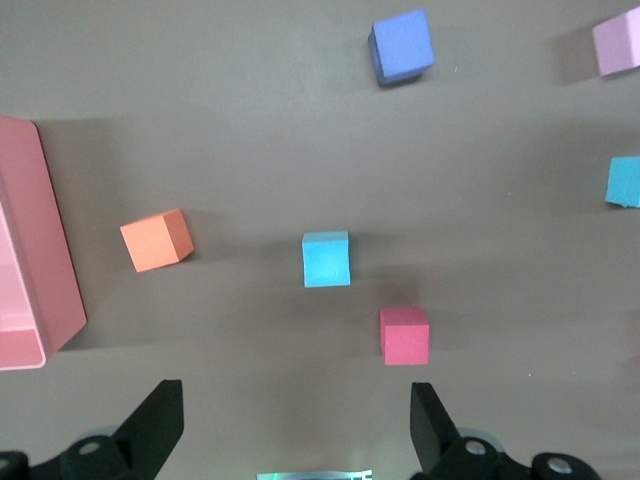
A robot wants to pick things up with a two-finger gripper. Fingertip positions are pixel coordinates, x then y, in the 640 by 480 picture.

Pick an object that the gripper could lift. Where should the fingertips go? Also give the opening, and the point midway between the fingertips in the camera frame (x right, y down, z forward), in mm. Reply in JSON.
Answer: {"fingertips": [[298, 258], [356, 256]], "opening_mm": 77, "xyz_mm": [5, 18, 512]}

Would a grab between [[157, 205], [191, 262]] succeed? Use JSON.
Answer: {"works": true}

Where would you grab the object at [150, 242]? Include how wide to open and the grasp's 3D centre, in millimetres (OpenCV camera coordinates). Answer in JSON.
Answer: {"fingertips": [[151, 210], [171, 266]], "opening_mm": 80, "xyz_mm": [-218, -8, 522]}

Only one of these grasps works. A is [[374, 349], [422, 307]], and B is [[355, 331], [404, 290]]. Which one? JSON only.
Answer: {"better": "A", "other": "slips"}

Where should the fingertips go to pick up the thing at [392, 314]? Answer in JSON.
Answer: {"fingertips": [[375, 336], [431, 334]]}

